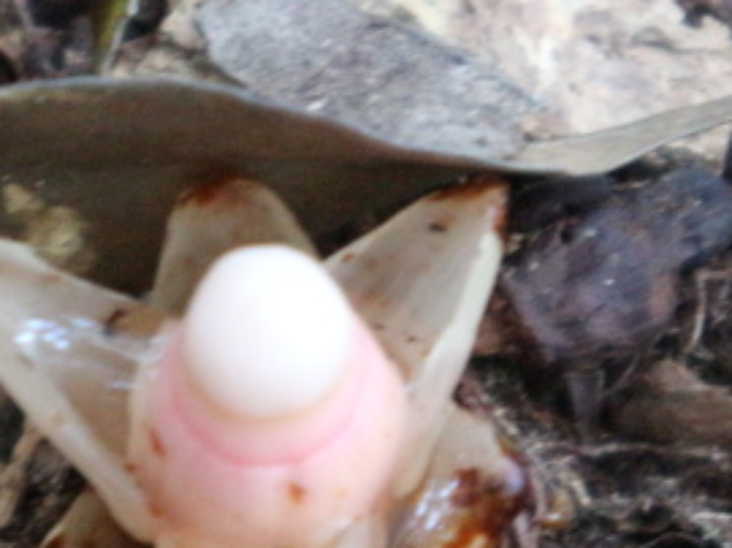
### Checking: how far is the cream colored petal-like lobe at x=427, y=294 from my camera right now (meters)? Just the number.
0.128

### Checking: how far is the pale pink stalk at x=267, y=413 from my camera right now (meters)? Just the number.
0.114

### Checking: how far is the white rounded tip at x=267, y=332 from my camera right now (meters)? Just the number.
0.111

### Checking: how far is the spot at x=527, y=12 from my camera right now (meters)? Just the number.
0.150

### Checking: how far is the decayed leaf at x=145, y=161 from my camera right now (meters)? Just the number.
0.132

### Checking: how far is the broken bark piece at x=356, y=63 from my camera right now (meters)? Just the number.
0.140

